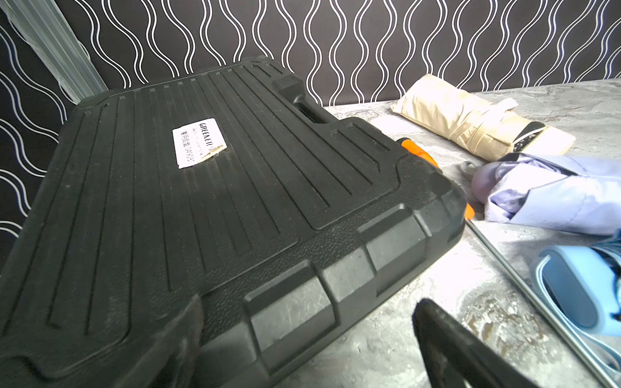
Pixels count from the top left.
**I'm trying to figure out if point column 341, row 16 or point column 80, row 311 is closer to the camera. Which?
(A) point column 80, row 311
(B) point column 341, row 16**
(A) point column 80, row 311

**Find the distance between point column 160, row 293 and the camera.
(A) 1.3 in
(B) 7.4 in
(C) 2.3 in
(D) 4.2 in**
(D) 4.2 in

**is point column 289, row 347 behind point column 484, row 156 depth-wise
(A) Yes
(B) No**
(B) No

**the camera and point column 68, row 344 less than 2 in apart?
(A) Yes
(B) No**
(B) No

